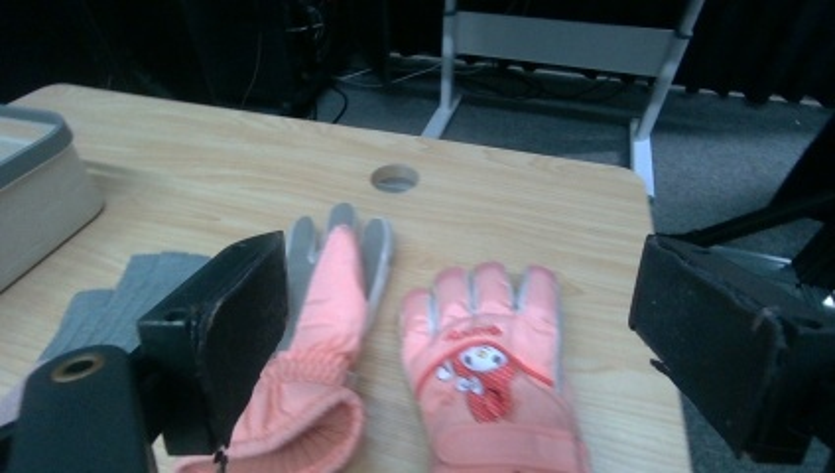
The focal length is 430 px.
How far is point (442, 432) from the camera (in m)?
0.219
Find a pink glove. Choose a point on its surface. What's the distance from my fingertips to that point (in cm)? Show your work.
Where the fingertips would meet: pixel (450, 261), depth ≈ 11.2 cm
Pink glove: pixel (479, 332), depth ≈ 25.1 cm
Forward = object depth − fingertip depth = 25.1 − 11.2 = 13.9 cm
Right of the fingertips ≈ 2.8 cm
Down from the fingertips ≈ 5.0 cm
Straight-line distance = √(forward² + right² + down²) = √(13.9² + 2.8² + 5.0²) = 15.0 cm
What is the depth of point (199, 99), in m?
1.475
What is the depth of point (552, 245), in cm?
37.1
